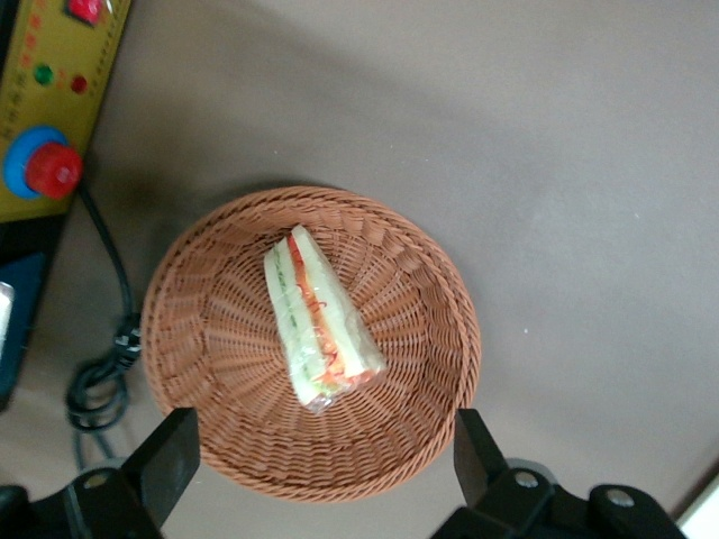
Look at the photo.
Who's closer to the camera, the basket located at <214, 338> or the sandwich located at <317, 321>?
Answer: the sandwich
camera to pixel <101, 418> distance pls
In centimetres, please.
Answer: approximately 45.0 cm
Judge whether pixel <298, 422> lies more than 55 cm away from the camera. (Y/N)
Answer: N
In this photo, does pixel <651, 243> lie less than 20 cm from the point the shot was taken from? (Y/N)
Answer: N
